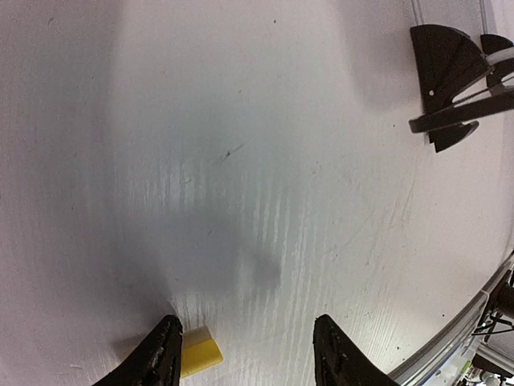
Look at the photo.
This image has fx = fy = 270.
(1) How far would my fingertips travel in a straight line to get to the yellow cap (centimetres)? Format: JSON
Solution: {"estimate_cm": 2.7}
(2) The board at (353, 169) is the target. How far do I shift sideways and vertically to align (centimetres)? Format: JSON Count right and down as positive.
Solution: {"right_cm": 4.7, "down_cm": -4.3}
(3) Determine whether the metal rail is within 98 cm of the end-effector fingertips. Format: JSON
Solution: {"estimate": true}
(4) What distance along the pointing axis separates the jaws from the board (centimetres)? Format: JSON
Solution: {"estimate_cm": 5.0}
